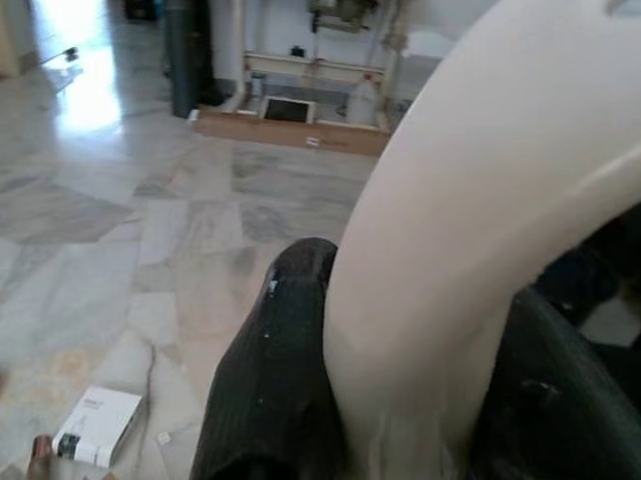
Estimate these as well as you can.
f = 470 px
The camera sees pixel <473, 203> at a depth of 2.6 inches.
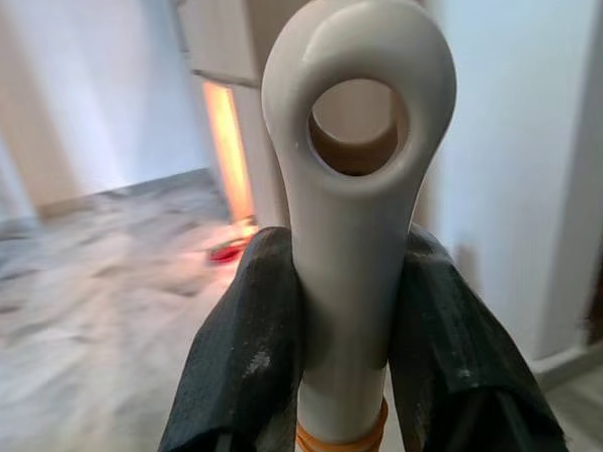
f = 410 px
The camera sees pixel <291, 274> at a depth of 2.9 inches.
